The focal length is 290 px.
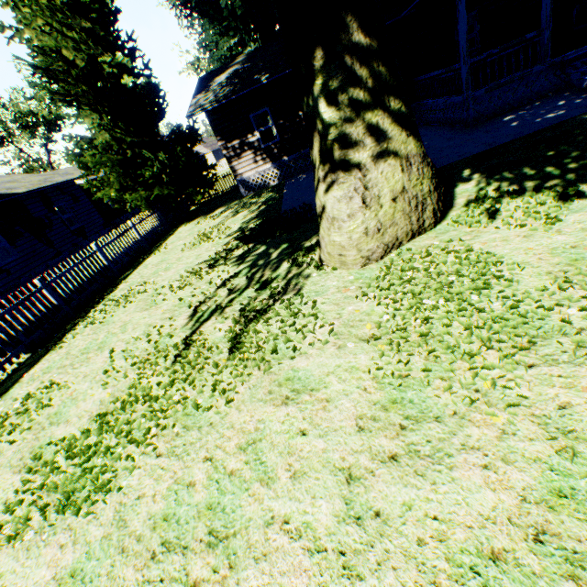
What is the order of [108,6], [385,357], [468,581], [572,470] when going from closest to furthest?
[468,581]
[572,470]
[385,357]
[108,6]

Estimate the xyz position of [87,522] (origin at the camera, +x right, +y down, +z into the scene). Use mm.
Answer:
(-2138, 2376, 3047)

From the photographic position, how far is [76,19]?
11734mm

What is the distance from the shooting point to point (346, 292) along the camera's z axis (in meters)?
4.82

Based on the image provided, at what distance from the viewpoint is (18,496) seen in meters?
3.72

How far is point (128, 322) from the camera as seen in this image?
7.31 meters

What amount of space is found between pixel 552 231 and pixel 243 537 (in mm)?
5280

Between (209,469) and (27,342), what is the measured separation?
26.7 ft

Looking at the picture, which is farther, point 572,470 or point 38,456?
point 38,456

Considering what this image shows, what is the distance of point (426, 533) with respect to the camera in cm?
200

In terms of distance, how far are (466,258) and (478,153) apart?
5.67 m

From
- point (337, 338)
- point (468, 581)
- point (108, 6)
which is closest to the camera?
point (468, 581)

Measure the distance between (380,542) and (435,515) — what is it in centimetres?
43

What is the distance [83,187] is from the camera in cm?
2342

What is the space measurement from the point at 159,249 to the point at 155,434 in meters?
11.0

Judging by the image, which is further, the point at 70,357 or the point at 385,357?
the point at 70,357

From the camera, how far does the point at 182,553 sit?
97.0 inches

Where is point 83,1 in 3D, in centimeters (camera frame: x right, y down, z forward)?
(-844, -1176, 1182)

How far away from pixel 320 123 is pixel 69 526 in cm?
627

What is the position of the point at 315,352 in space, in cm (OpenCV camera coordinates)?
(29, 79, 390)

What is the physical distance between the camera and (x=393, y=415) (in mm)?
2781

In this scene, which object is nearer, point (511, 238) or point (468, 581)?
point (468, 581)

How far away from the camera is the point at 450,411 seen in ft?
8.57
